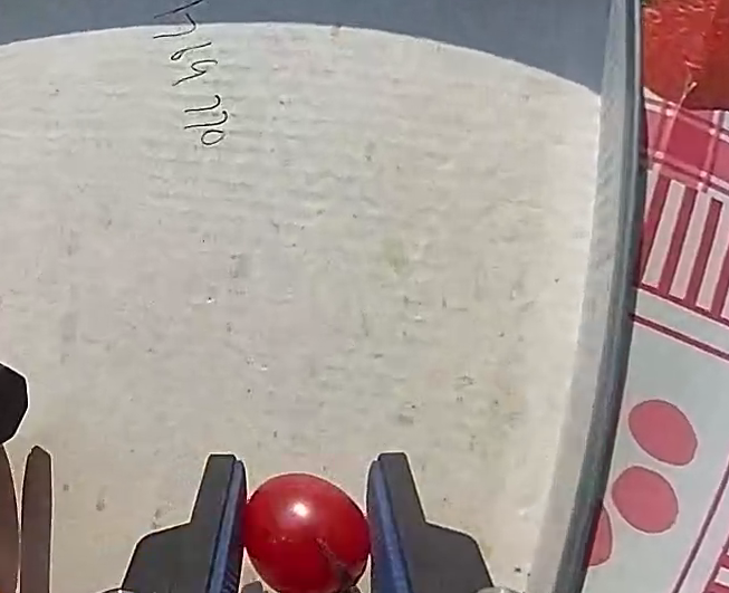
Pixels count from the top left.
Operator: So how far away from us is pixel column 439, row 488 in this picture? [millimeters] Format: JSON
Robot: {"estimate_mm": 135}
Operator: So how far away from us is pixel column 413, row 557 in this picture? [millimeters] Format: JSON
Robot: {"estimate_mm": 92}
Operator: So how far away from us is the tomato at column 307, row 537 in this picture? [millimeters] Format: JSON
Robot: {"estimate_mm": 112}
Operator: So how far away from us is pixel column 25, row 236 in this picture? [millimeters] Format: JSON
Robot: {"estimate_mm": 156}
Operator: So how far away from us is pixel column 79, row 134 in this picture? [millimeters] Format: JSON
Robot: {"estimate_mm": 156}
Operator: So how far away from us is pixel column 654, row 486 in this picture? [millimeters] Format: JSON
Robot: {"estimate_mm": 131}
